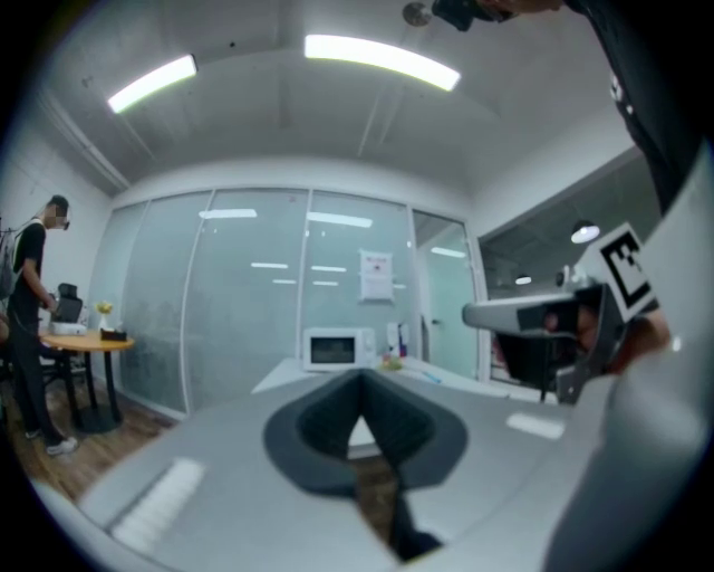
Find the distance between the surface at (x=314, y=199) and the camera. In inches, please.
60.1
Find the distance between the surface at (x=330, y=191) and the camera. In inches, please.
61.6
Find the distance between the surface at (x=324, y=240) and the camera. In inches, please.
57.7
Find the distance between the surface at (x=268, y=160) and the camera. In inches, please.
59.2
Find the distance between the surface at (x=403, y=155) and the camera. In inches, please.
75.9
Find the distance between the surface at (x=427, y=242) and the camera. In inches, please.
78.1
